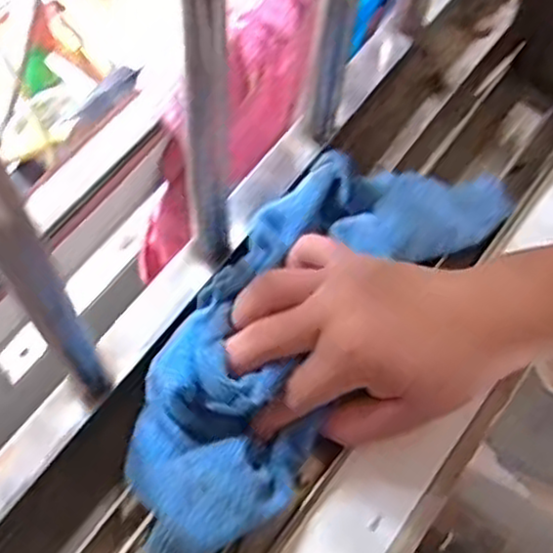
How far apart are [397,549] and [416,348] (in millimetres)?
103

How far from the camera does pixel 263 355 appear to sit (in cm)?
36.2

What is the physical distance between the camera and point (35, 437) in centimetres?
36.9

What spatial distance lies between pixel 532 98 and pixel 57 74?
557 millimetres

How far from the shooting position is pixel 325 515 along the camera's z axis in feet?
1.221

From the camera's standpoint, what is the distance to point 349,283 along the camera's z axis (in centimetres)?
36.6

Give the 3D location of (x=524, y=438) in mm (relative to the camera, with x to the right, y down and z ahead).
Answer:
(341, 224, 1045)

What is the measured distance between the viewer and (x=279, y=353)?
1.187 feet

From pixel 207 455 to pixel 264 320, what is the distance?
0.236 ft

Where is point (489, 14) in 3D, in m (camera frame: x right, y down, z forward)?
(0.146, -0.181, 0.533)

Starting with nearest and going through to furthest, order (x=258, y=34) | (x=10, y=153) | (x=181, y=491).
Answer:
(x=181, y=491)
(x=258, y=34)
(x=10, y=153)

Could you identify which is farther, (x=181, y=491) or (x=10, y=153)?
(x=10, y=153)

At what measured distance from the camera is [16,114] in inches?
34.40

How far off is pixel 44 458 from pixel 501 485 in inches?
30.53

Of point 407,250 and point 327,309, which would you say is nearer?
point 327,309

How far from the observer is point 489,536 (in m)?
0.994

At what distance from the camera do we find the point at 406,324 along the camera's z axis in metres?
0.356

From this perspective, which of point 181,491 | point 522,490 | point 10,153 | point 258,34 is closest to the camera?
point 181,491

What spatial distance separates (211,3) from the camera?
263 millimetres

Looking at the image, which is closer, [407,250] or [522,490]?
[407,250]

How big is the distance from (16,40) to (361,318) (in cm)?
64.7

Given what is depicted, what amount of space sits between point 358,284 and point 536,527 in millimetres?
757

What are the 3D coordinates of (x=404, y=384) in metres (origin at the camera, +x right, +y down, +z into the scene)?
(0.059, 0.050, 0.350)
